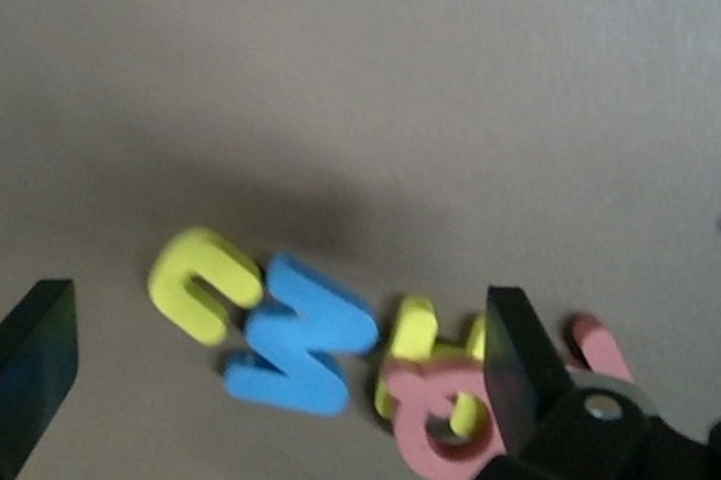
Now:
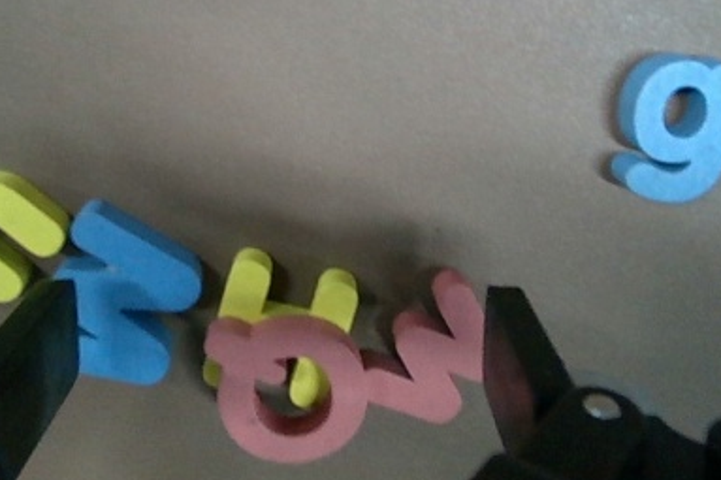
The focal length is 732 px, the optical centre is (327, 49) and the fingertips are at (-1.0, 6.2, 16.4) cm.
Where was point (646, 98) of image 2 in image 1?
out of view
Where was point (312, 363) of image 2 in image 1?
[470, 397]
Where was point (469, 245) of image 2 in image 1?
[606, 295]
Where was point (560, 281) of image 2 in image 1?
[685, 326]
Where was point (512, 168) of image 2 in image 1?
[644, 225]
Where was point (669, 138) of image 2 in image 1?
out of view
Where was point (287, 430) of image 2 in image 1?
[452, 456]
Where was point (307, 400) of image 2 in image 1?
[466, 429]
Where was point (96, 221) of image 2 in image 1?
[287, 273]
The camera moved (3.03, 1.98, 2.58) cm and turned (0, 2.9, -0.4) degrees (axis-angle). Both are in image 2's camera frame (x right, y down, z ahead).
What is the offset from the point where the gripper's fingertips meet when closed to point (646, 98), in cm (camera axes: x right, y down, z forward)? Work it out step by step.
Match in image 1: out of view, so can't triangulate
Estimated depth: about 16.0 cm
Right of the camera = (x - centre x) * depth / focal length = (646 - 327) * 16.0 / 732 = 7.0 cm
Down from the camera = (y - centre y) * depth / focal length = (98 - 49) * 16.0 / 732 = 1.1 cm
Offset = (right, down, depth) - fingertips = (7.0, 1.1, 16.0) - (-1.0, 6.2, 16.4) = (8.0, -5.1, -0.4) cm
If I closed now, would that point be between the fingertips? no
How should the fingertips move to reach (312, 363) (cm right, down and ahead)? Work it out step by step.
Match in image 1: (470, 397)
Lens distortion: small
Without the rotation = (470, 397) rotated by (0, -2.9, 0.4) degrees = (429, 395)
Shift in x = 429 - 312 = 117 px
Pixels from centre = 429 - 327 = 102 px
Depth = (focal length * move right - pixels from centre * move ahead) / shift = (732 * 3.03 - 102 * 2.58) / 117 = (2217.96 - 263.16) / 117 = 1954.8 / 117 = 16.7 cm
Right of the camera = (x - centre x) * depth / focal length = (312 - 327) * 16.7 / 732 = -0.3 cm
Down from the camera = (y - centre y) * depth / focal length = (363 - 49) * 16.7 / 732 = 7.2 cm
Offset = (right, down, depth) - fingertips = (-0.3, 7.2, 16.7) - (-1.0, 6.2, 16.4) = (0.7, 1.0, 0.3) cm
If I closed now, would that point be between the fingertips? maybe
